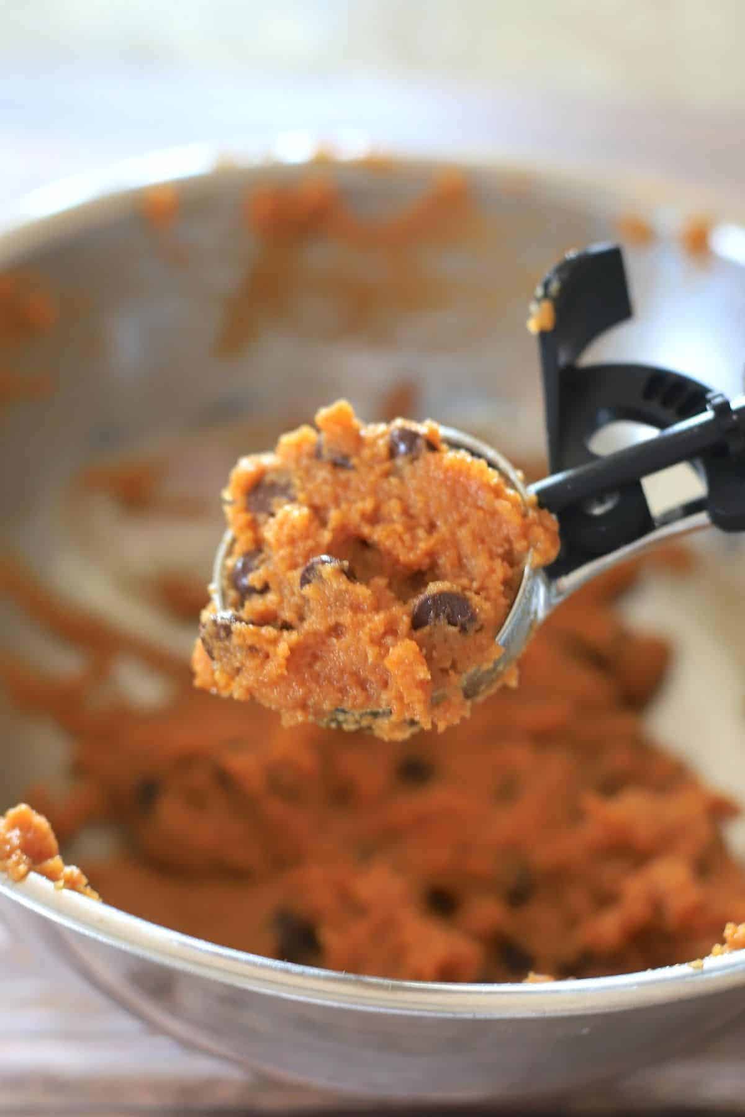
[request] Edge to edge, how wide is the scoop of cookie dough at 364,575, in m? Roughly is fine. Answer in a sentence.
[reply] In reality, the scoop of cookie dough at 364,575 is 0.05 metres wide.
[request] The scoop of cookie dough at 364,575 — depth, in m? Roughly is fine. Answer in a sentence.
[reply] In camera coordinates, the scoop of cookie dough at 364,575 has a depth of 0.23 metres.
